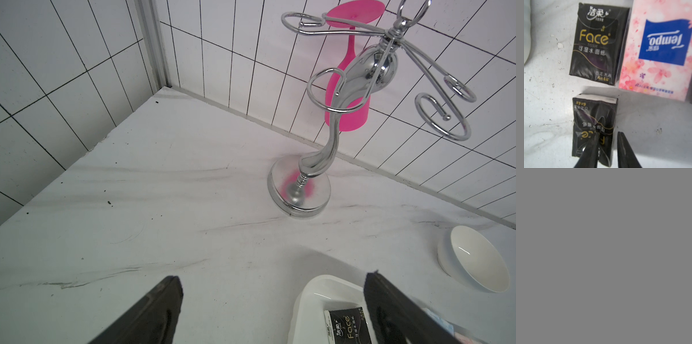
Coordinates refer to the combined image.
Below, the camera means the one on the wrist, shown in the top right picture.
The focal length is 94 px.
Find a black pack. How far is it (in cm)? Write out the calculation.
Location: (593, 116)
Edge pixels: (573, 127), (613, 131)
Apparent size = sqrt((613 - 573)^2 + (131 - 127)^2) = 40 px
Actual size: about 4.1 cm
Depth = focal length * actual size / apparent size = 94 * 4.1 / 40 = 9.6 cm
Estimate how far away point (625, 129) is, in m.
0.11
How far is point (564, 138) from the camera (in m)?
0.13
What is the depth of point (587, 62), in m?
0.09
